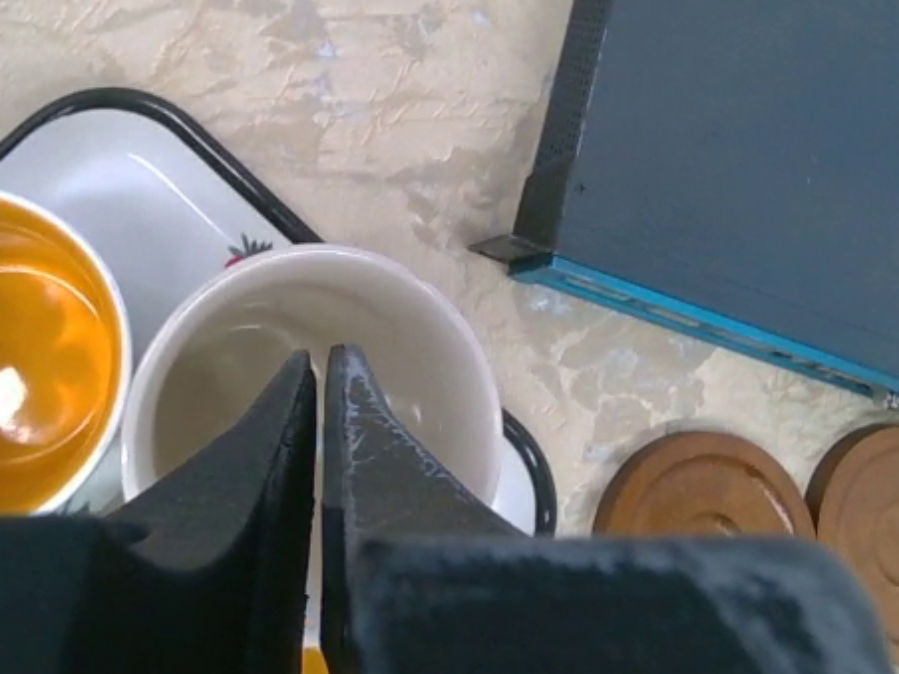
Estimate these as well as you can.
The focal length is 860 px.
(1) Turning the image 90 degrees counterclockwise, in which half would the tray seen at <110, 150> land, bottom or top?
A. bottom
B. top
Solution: A
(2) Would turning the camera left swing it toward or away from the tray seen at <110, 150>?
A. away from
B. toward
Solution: B
